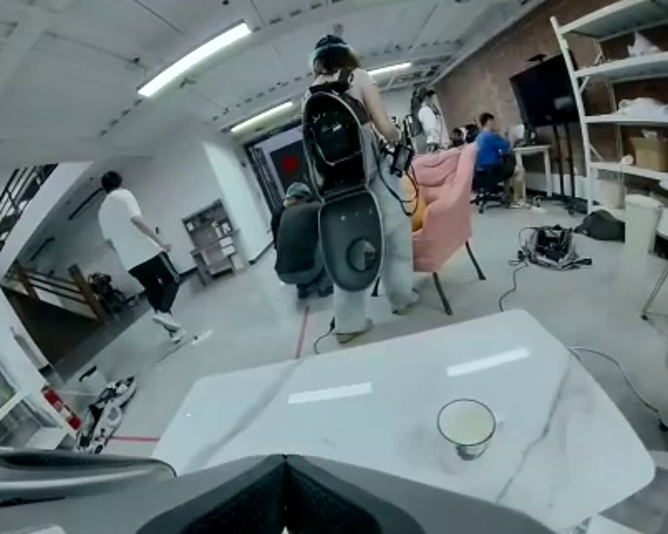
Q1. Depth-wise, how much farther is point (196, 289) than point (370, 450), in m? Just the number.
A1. 3.61

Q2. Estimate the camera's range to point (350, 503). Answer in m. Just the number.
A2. 0.06

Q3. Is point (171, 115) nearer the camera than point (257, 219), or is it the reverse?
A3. point (171, 115)

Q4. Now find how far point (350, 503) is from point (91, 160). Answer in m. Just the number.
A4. 4.40

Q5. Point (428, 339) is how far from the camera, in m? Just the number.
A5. 0.60

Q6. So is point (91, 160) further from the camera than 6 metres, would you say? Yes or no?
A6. no

